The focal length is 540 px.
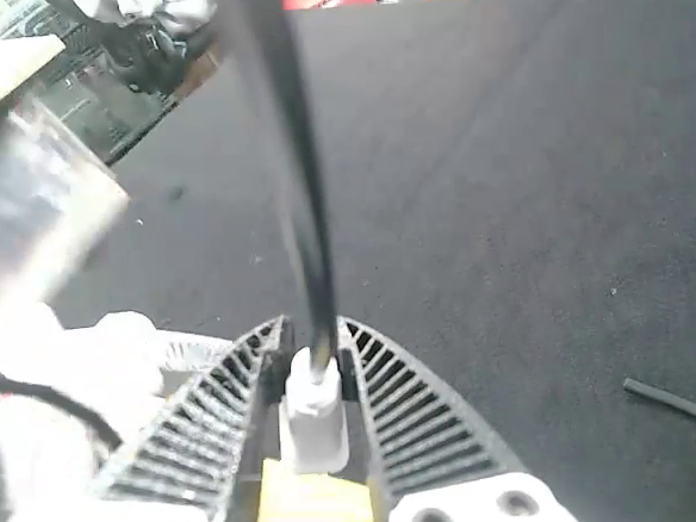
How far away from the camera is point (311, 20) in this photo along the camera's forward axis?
0.662 m

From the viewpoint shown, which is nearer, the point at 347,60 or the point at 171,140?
the point at 347,60

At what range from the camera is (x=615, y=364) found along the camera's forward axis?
22.3 cm

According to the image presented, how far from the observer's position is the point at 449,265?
0.984 ft

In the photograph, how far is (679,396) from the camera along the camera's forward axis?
20.5 centimetres

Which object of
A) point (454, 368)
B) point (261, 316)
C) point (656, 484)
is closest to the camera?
point (656, 484)

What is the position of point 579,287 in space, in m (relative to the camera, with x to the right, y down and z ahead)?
(0.108, 0.013, 0.253)

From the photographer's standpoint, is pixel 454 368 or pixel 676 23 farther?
pixel 676 23

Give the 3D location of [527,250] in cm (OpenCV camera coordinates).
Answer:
(9.3, -0.5, 28.2)

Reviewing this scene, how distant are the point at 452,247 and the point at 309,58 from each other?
14.39 inches

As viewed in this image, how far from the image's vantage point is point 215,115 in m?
0.603

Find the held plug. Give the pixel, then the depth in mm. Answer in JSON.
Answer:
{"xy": [315, 418], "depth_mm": 113}

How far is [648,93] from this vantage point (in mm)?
317

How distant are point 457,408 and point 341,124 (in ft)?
1.285

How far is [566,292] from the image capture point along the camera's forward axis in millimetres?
255

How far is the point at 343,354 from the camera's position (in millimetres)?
117

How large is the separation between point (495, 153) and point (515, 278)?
0.105 m

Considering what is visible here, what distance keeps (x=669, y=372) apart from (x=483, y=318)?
0.082 metres
